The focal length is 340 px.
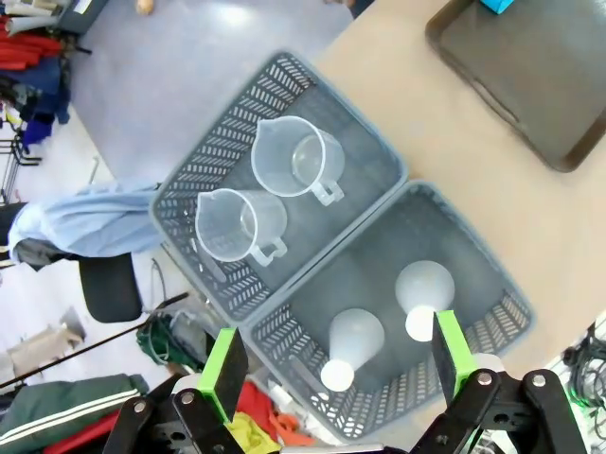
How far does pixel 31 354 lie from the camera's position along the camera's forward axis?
1.870 m

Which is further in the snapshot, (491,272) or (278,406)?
(278,406)

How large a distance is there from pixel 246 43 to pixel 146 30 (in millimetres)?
781

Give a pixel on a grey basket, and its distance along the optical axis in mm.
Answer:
(501, 321), 390 mm

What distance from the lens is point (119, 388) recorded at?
973 millimetres

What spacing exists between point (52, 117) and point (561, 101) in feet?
9.806

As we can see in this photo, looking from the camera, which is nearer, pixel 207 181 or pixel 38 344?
pixel 207 181

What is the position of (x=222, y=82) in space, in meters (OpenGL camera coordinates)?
(-0.405, 0.730, -1.539)

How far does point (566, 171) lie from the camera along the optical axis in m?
0.359

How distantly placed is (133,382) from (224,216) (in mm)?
892

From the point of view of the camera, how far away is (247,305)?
1.603ft

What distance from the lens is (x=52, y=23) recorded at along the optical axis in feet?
5.243

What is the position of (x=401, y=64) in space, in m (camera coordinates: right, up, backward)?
(0.139, 0.243, -0.446)

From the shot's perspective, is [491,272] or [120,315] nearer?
[491,272]

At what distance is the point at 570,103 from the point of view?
0.364 m

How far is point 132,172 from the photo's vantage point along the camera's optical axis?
1807mm

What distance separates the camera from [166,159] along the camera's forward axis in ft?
5.610

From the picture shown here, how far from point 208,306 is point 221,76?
3.813 ft
